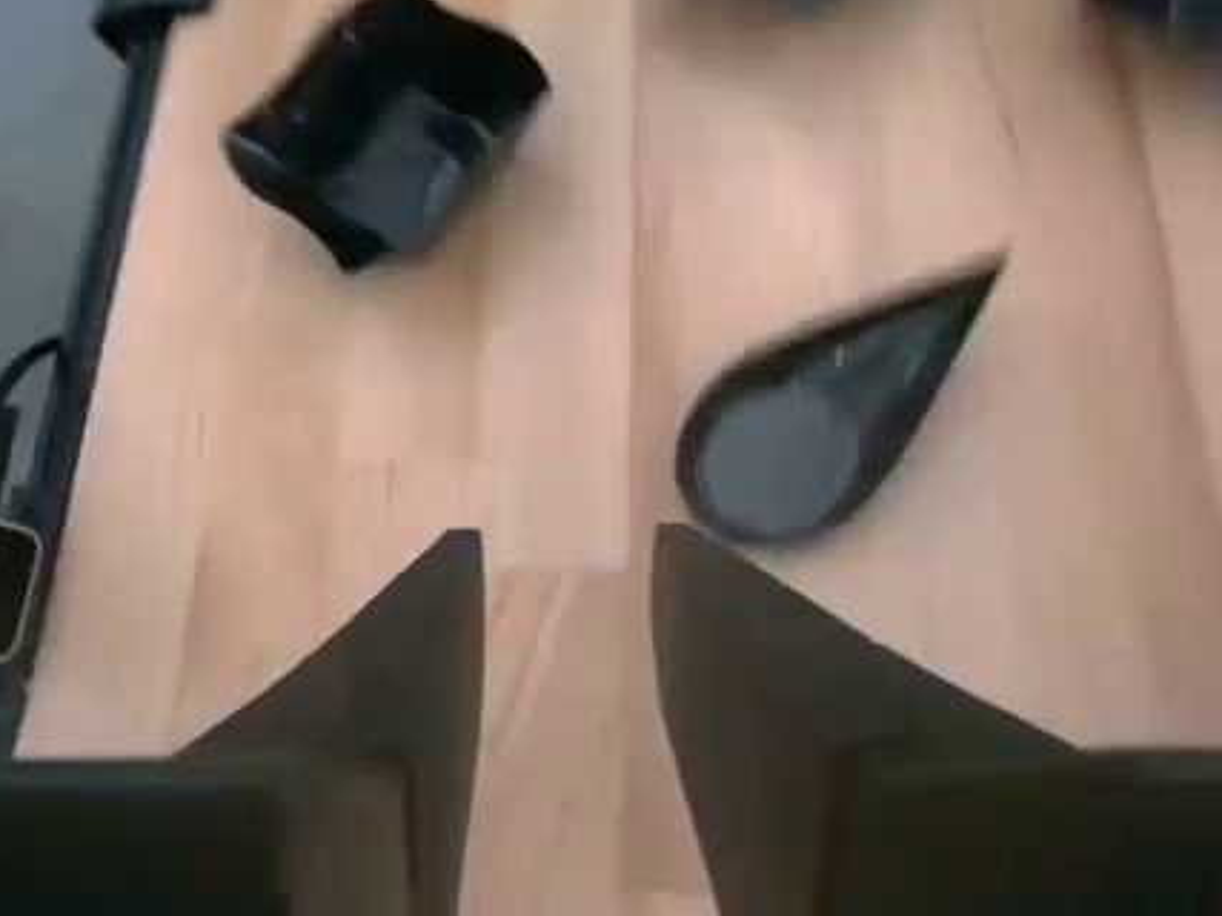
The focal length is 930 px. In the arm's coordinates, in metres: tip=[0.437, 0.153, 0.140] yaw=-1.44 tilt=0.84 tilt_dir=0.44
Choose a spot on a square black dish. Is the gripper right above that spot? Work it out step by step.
Square black dish: at (399, 110)
Spot straight below the gripper: (712, 703)
Gap right in the image ≈ -0.075 m
Gap up in the image ≈ 0.177 m
Image right, in the arm's axes = (cos(yaw), sin(yaw)) = (cos(-1.44), sin(-1.44)) = (0.130, -0.991)
Image up, in the arm's axes = (-sin(yaw), cos(yaw)) = (0.991, 0.130)
Move = gap right * image right + gap up * image up = -0.075 * (0.130, -0.991) + 0.177 * (0.991, 0.130) = (0.166, 0.097) m
Goal = tip + move = (0.437, 0.153) + (0.166, 0.097) = (0.603, 0.250) m
Distance to move = sqrt(0.166^2 + 0.097^2) = 0.192 m
Lined up (within 0.02 m)? 0.192 >= 0.02, so no
